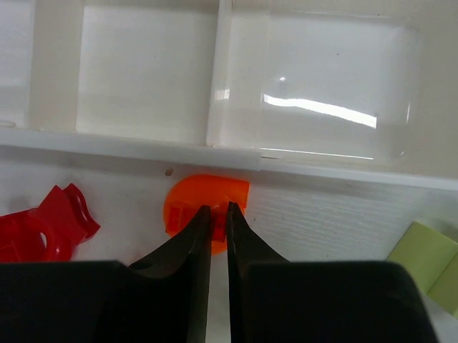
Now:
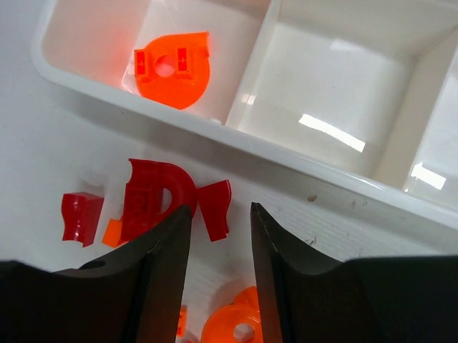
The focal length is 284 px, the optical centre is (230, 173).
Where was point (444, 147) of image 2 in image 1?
[278, 87]
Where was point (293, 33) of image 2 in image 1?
[101, 13]
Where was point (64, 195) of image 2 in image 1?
out of view
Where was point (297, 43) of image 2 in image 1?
[108, 22]
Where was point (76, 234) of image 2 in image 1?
out of view
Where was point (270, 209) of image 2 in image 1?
[133, 194]
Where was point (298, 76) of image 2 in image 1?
[118, 55]
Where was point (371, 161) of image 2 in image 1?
[211, 120]
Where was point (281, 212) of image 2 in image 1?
[144, 194]
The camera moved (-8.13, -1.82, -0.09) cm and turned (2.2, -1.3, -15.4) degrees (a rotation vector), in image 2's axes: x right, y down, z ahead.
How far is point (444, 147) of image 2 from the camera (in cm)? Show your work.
In image 1: (278, 87)
Lens distortion: small
Without the rotation = (278, 87) rotated by (-2.2, 1.3, 15.4) degrees = (304, 115)
Disparity in x = 304 - 444 = -140 px
Pixels from centre = 304 - 230 = 74 px
Depth = (focal length * move right - pixels from centre * move ahead) / disparity = (284 * (-8.13) - 74 * (-0.09)) / (-140) = (-2308.92 - (-6.66)) / (-140) = -2302.26 / (-140) = 16.4 cm
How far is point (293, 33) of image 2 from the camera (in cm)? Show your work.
In image 1: (101, 13)
Lens distortion: small
Without the rotation = (101, 13) rotated by (-2.2, 1.3, 15.4) degrees = (155, 2)
Disparity in x = 155 - 293 = -138 px
Pixels from centre = 155 - 230 = -75 px
Depth = (focal length * move right - pixels from centre * move ahead) / disparity = (284 * (-8.13) - (-75) * (-0.09)) / (-138) = (-2308.92 - 6.75) / (-138) = -2315.67 / (-138) = 16.8 cm
